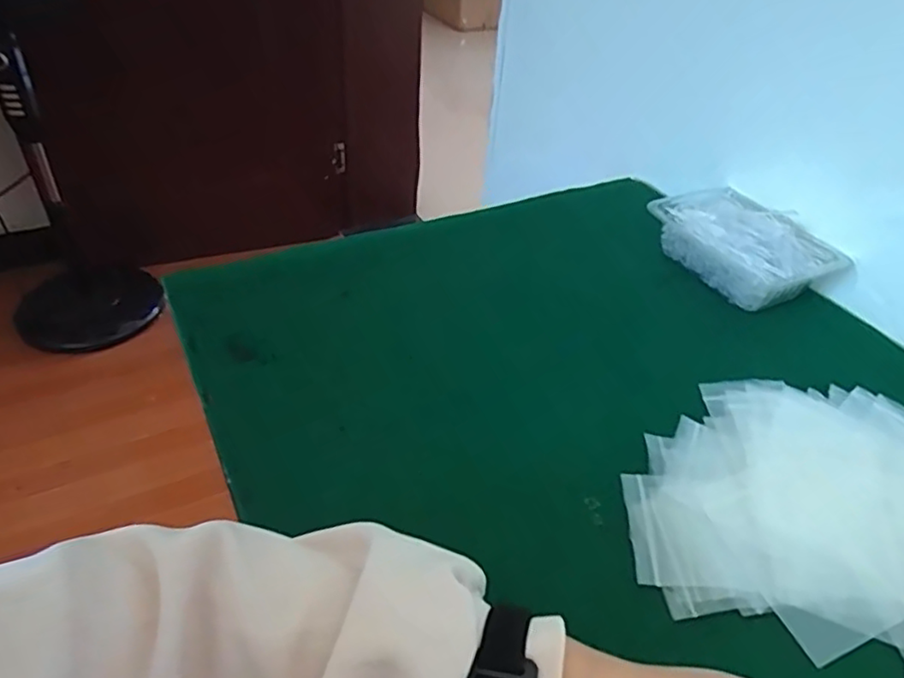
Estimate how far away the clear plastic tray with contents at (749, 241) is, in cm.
69.1
